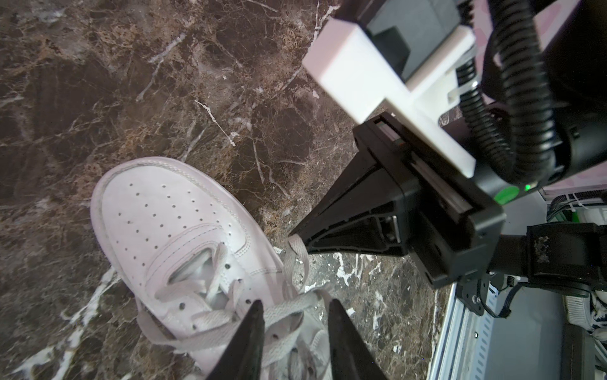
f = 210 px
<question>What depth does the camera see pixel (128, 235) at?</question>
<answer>132 millimetres</answer>
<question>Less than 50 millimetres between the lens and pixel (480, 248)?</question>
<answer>no</answer>
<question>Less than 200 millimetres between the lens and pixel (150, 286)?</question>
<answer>yes</answer>
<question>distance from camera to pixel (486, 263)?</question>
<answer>109 millimetres</answer>
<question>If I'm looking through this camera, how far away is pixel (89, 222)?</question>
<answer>166 millimetres</answer>
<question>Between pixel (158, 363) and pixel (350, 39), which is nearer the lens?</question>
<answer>pixel (350, 39)</answer>
